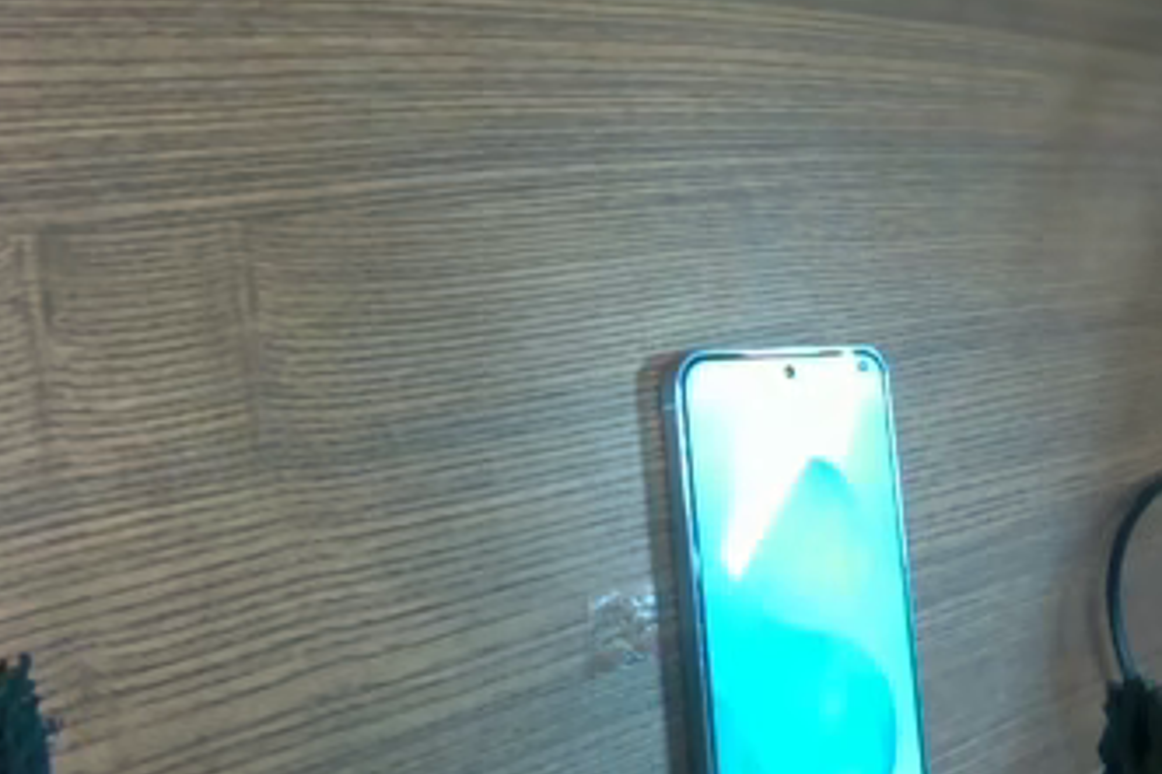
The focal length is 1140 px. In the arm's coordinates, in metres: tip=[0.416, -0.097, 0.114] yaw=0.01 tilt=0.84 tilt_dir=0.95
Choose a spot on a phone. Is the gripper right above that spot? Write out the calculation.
Phone: pixel (785, 450)
Spot straight below the gripper: (192, 631)
Offset right in the picture ≈ 0.136 m
Offset up in the picture ≈ 0.040 m
Picture right, in the arm's axes = (cos(yaw), sin(yaw)) = (cos(0.01), sin(0.01)) = (1.000, 0.010)
Picture up, in the arm's axes = (-sin(yaw), cos(yaw)) = (-0.010, 1.000)
Move = offset right · picture right + offset up · picture up = 0.136 · (1.000, 0.010) + 0.040 · (-0.010, 1.000) = (0.136, 0.041) m
Goal = tip + move = (0.416, -0.097) + (0.136, 0.041) = (0.552, -0.056) m
Length of the move = √(0.136² + 0.041²) = 0.142 m
Lined up (within 0.02 m)? 0.142 ≥ 0.02, so no
